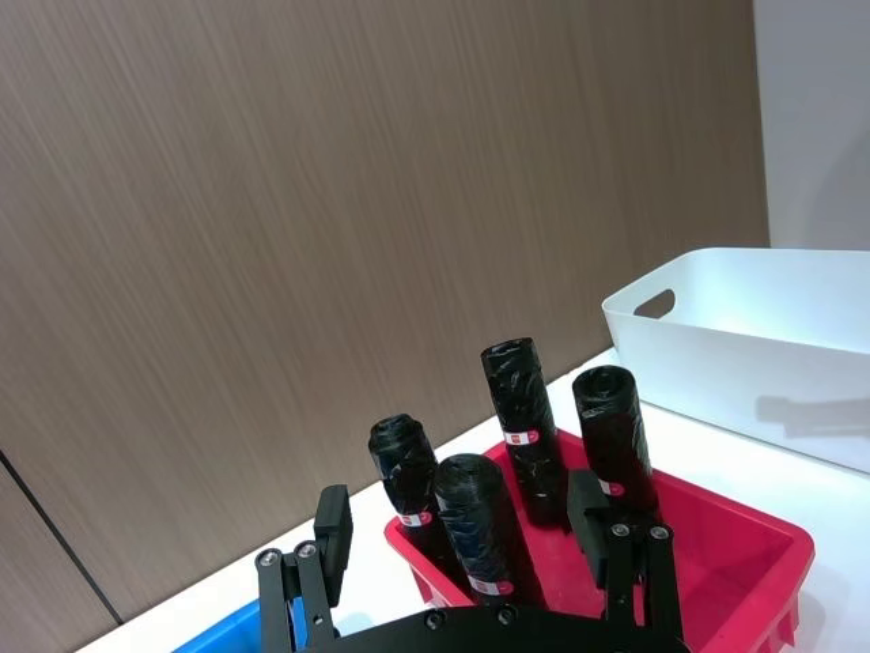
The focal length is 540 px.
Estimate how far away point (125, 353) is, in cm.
48.0
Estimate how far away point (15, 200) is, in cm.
42.6
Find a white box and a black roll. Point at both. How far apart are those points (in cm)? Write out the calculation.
White box: at (759, 350), depth: about 44.1 cm
Black roll: at (479, 516), depth: about 29.6 cm
Gap across the image: about 25.7 cm
Depth gap = 44.1 - 29.6 = 14.5 cm
Straight-line distance = sqrt(gap across the image^2 + depth gap^2) = sqrt(25.7^2 + 14.5^2) = 29.5 cm
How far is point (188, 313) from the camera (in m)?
0.498
